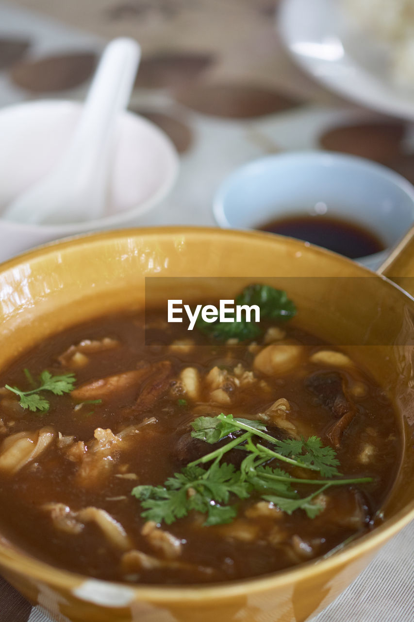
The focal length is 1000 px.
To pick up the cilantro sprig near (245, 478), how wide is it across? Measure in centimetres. 3.6 cm
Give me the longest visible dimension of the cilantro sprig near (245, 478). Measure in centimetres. 8.3 cm
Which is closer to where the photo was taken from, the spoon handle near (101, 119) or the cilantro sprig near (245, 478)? the cilantro sprig
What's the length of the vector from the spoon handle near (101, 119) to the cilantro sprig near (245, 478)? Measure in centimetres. 25.2 cm
